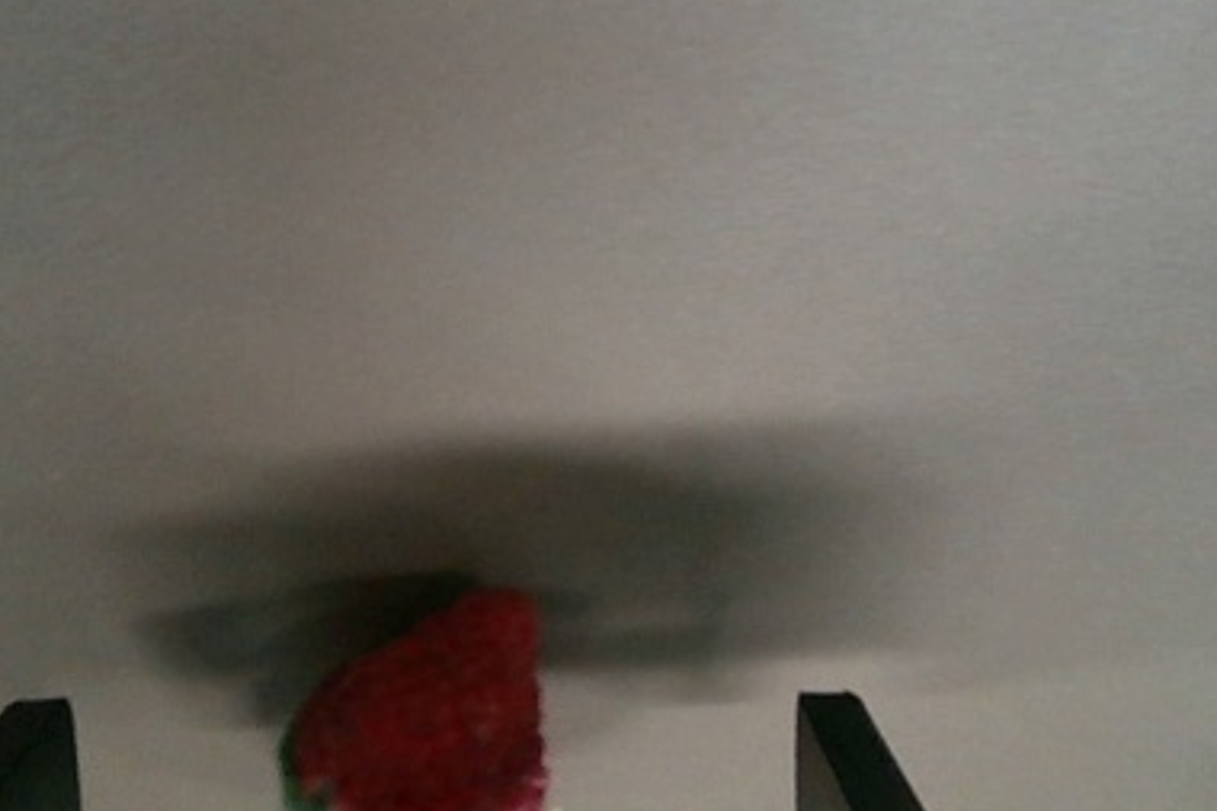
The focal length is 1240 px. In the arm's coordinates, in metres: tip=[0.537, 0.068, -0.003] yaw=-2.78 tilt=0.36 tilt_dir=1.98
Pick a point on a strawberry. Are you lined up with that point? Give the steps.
Strawberry: pixel (421, 751)
Where the gripper would land: (438, 719)
Gap right in the picture ≈ -0.002 m
Gap up in the picture ≈ 0.012 m, ignoring height (the point only appears below the landing spot because of the viewpoint)
Picture right, in the arm's axes = (cos(yaw), sin(yaw)) = (cos(-2.78), sin(-2.78)) = (-0.935, -0.354)
Picture up, in the arm's axes = (-sin(yaw), cos(yaw)) = (0.354, -0.935)
Move = gap right × picture right + gap up × picture up = -0.002 × (-0.935, -0.354) + 0.012 × (0.354, -0.935) = (0.006, -0.011) m
Target = tip + move = (0.537, 0.068) + (0.006, -0.011) = (0.543, 0.057) m
Distance to move = √(0.006² + (-0.011)²) = 0.013 m
Lined up (within 0.02 m)? 0.013 < 0.02, so yes
